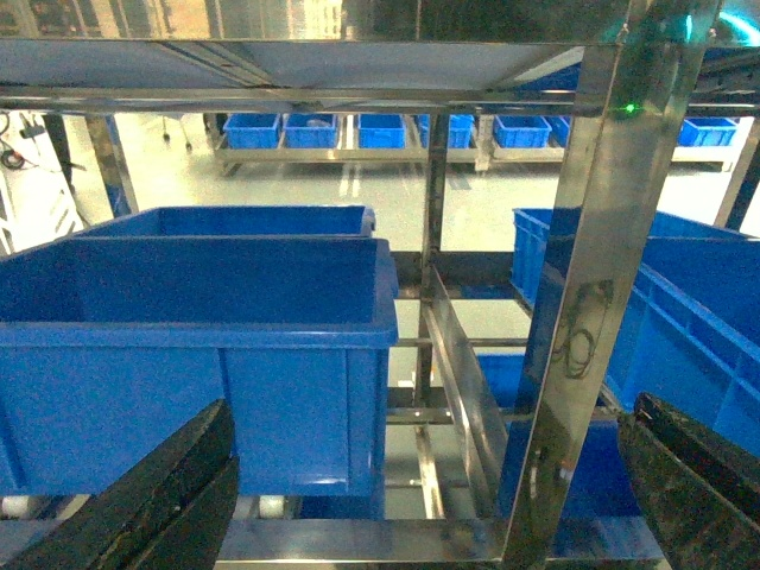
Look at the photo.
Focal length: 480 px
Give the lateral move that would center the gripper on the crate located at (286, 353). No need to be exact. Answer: 9 centimeters left or so.
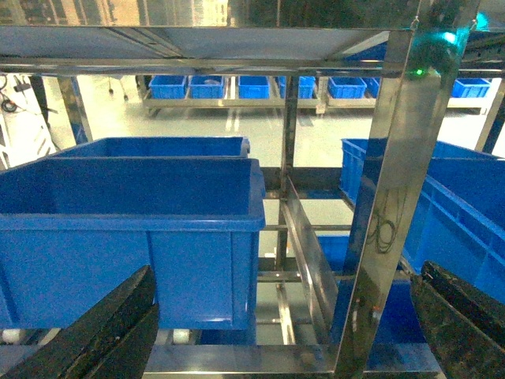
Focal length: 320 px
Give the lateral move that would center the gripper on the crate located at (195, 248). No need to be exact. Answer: 8 centimeters left or so.
